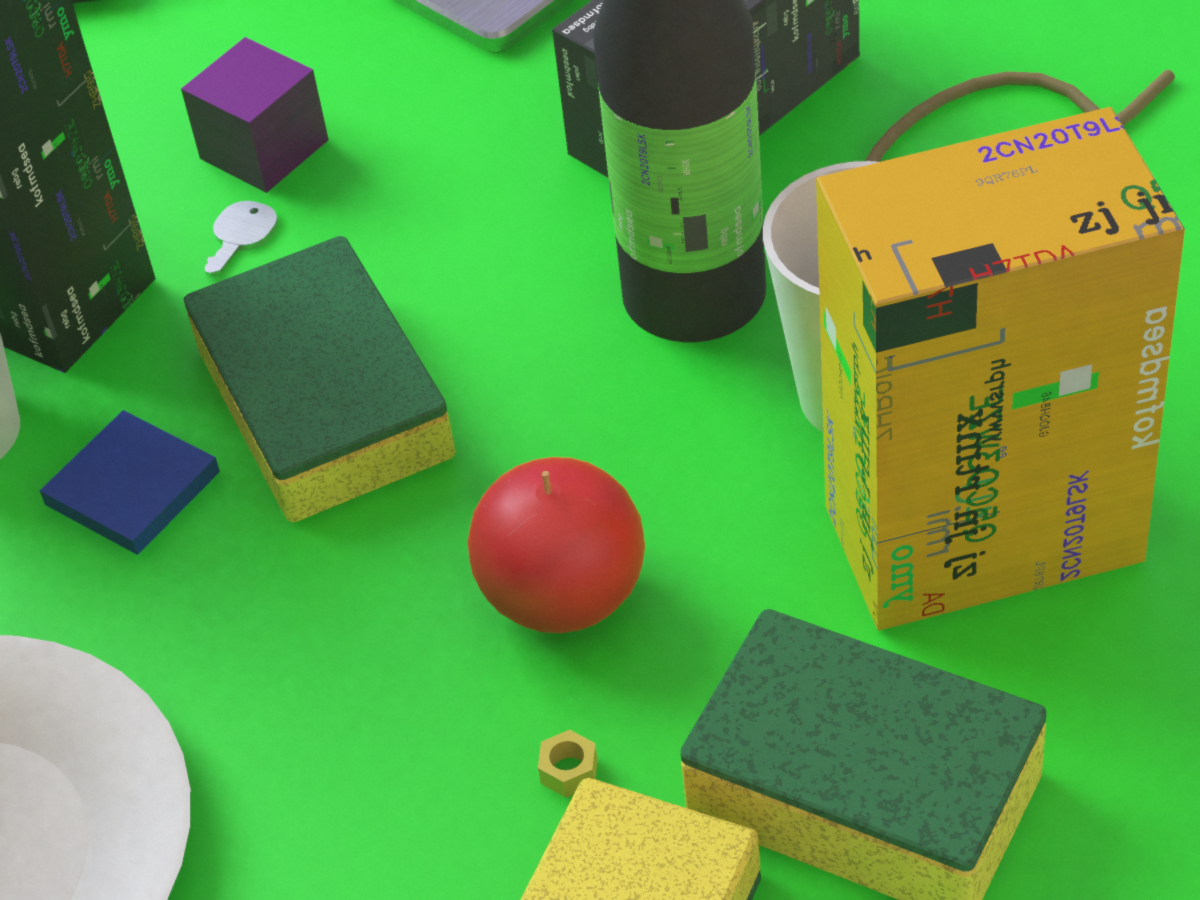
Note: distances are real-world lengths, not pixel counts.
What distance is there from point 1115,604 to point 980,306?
0.549 ft

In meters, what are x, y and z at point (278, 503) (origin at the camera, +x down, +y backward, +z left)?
(0.021, -0.998, 0.126)

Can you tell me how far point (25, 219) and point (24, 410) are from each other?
8.8 cm

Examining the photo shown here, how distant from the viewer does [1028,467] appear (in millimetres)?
887

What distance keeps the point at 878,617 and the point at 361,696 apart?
0.627 feet

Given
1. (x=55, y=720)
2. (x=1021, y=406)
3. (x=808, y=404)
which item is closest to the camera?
(x=1021, y=406)

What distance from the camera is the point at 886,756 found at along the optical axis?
85.2 cm

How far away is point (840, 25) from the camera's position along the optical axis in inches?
44.15

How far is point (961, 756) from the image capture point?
84.9cm

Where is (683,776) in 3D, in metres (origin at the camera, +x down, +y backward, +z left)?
(0.111, -0.870, -0.028)

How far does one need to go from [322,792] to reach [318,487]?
0.131 m

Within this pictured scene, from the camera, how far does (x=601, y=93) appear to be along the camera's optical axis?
968 mm

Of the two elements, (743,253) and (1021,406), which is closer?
(1021,406)

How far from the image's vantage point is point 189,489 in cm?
100.2

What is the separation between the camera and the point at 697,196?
0.979 m

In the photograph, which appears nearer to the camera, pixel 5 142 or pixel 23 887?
pixel 23 887

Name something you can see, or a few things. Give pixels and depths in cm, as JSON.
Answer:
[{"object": "key", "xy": [240, 232], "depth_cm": 110.1}, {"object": "sponge", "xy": [319, 378], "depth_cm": 100.0}]

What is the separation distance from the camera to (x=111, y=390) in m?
1.050
